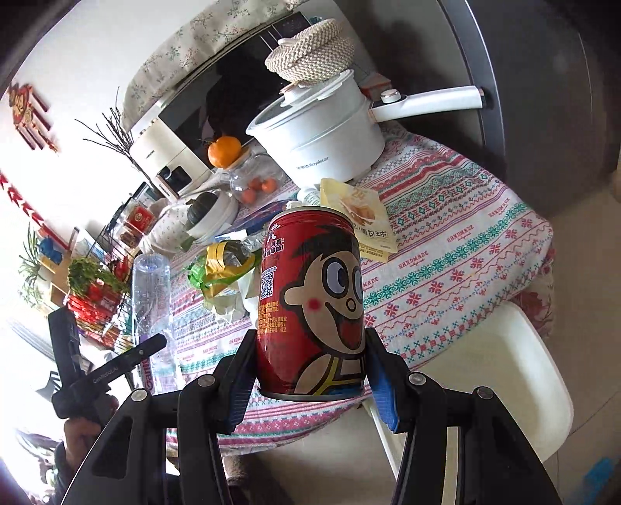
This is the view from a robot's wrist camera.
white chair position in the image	x=505, y=381
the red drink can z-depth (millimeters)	94
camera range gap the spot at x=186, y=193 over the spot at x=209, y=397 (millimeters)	633
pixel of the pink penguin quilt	not found
